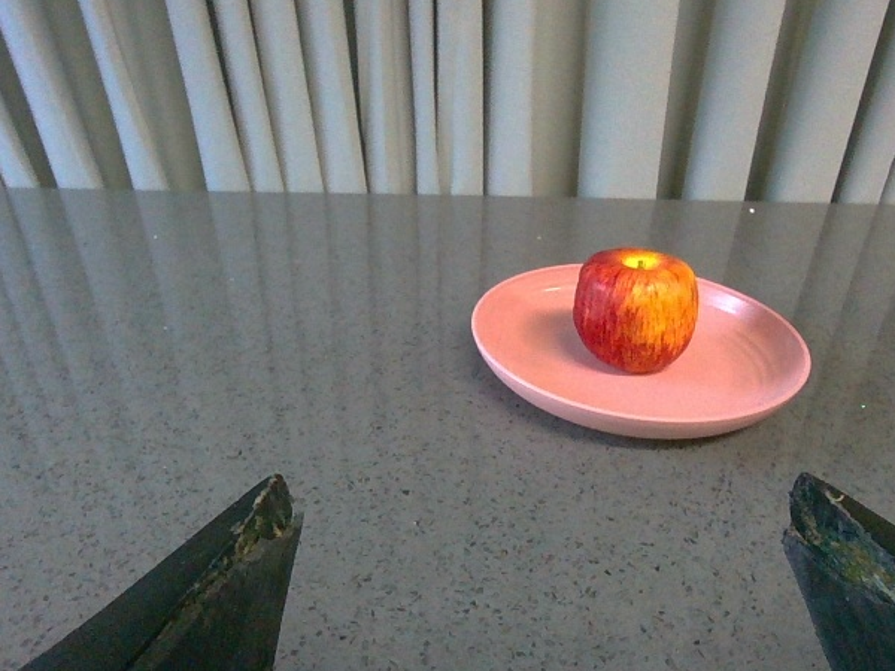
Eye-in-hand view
Input: After flipping this image so top swaps with bottom, is the apple on the left or right?
Output: Right.
Input: From the wrist camera's view, if the gripper slides left, is it moving away from or toward the apple?
Output: Away from.
Input: Of the two sideways gaps around the plate at 743,364, is the gap to the left border the smaller one?
Output: No.
